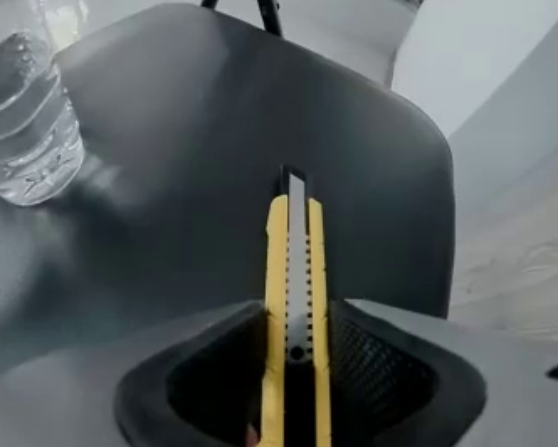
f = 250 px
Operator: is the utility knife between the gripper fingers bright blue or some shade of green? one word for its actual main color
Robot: yellow
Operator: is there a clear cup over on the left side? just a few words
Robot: yes, at the left edge
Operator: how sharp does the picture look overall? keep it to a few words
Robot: a bit soft and blurry
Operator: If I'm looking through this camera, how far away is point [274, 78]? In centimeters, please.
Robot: 20.1 cm.
